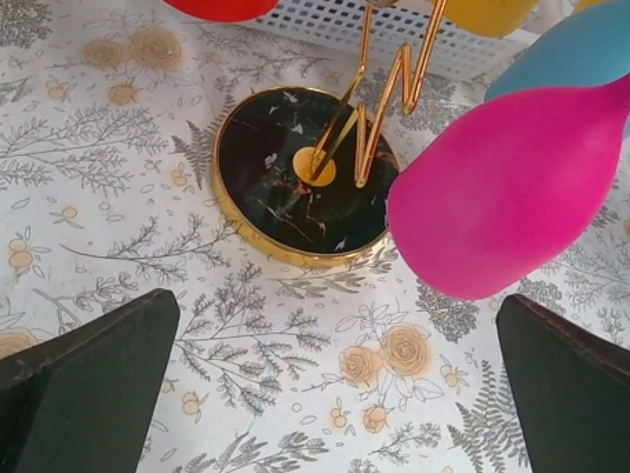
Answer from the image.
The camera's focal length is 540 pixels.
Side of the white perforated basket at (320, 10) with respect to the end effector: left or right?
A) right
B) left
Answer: B
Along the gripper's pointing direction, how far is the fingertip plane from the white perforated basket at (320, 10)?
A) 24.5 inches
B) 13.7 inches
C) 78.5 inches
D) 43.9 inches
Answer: B
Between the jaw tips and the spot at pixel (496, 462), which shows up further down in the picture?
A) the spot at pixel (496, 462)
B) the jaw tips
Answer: A
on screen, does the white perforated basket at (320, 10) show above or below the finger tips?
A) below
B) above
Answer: B
